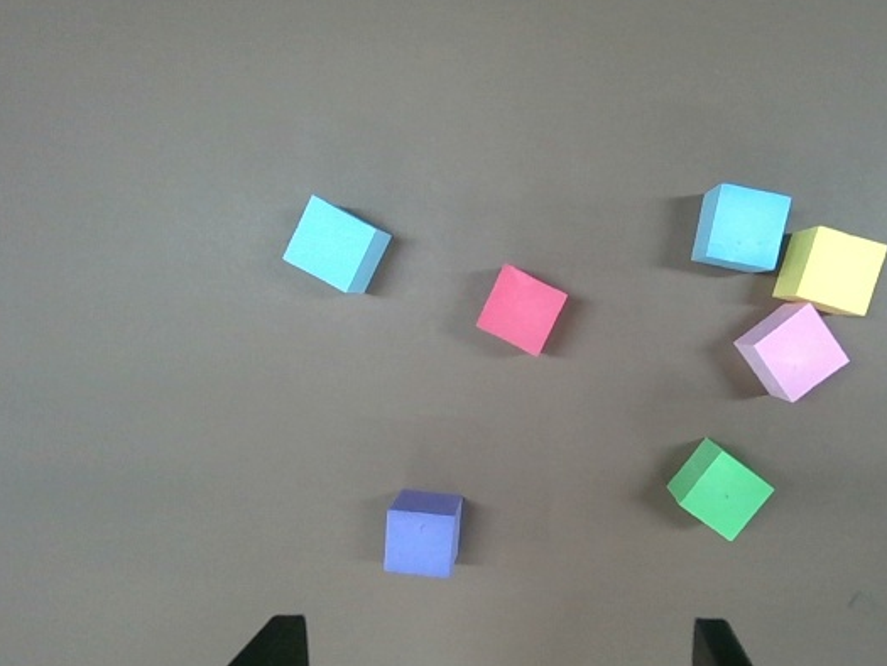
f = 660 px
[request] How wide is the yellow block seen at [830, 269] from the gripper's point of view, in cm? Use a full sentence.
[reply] The width across the yellow block seen at [830, 269] works out to 7.7 cm.
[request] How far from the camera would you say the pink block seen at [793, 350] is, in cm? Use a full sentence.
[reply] The camera sees the pink block seen at [793, 350] at a depth of 55.8 cm.
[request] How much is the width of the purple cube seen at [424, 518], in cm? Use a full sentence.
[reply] To fit around the purple cube seen at [424, 518], the fingers should spread 6.5 cm.
